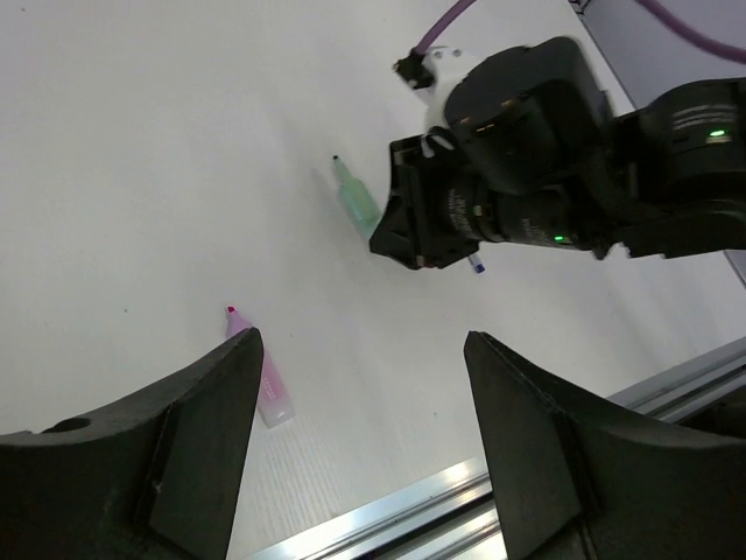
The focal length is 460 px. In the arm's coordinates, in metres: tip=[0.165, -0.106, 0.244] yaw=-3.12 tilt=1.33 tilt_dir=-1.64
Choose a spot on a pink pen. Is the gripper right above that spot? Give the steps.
Pink pen: pixel (275, 407)
Going straight down, the gripper lands at: (264, 434)
Error right in the image ≈ 0.004 m
Error up in the image ≈ 0.020 m
Image right, in the arm's axes = (cos(yaw), sin(yaw)) = (cos(-3.12), sin(-3.12)) = (-1.000, -0.022)
Image up, in the arm's axes = (-sin(yaw), cos(yaw)) = (0.022, -1.000)
Move = error right · image right + error up · image up = 0.004 · (-1.000, -0.022) + 0.020 · (0.022, -1.000) = (-0.004, -0.020) m
Goal = tip + move = (0.165, -0.106) + (-0.004, -0.020) = (0.161, -0.126) m
Length of the move = √((-0.004)² + (-0.020)²) = 0.02040 m
Lined up (within 0.02 m)? 0.02040 ≥ 0.02, so no
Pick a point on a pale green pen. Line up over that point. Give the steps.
Pale green pen: pixel (353, 195)
Going straight down, the gripper lands at: (264, 434)
Error right in the image ≈ 0.062 m
Error up in the image ≈ 0.236 m
Image right, in the arm's axes = (cos(yaw), sin(yaw)) = (cos(-3.12), sin(-3.12)) = (-1.000, -0.022)
Image up, in the arm's axes = (-sin(yaw), cos(yaw)) = (0.022, -1.000)
Move = error right · image right + error up · image up = 0.062 · (-1.000, -0.022) + 0.236 · (0.022, -1.000) = (-0.057, -0.237) m
Goal = tip + move = (0.165, -0.106) + (-0.057, -0.237) = (0.108, -0.343) m
Length of the move = √((-0.057)² + (-0.237)²) = 0.244 m
Lined up before moving (within 0.02 m)? 0.244 ≥ 0.02, so no
